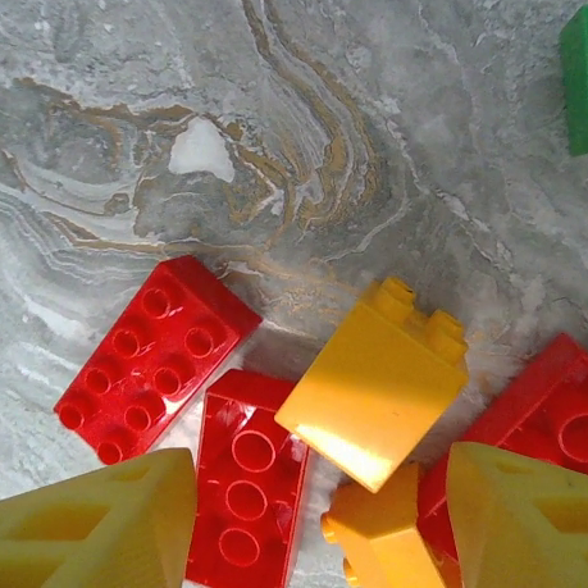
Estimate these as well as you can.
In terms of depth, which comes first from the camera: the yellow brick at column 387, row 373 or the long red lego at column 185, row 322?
The yellow brick

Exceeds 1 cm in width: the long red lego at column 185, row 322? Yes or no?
Yes

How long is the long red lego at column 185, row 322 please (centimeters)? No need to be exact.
Roughly 6 cm

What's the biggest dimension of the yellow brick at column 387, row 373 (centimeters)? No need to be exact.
Roughly 5 cm

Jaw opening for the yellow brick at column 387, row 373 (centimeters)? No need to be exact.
Roughly 3 cm

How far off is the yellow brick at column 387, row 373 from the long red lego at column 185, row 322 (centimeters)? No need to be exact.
Roughly 6 cm

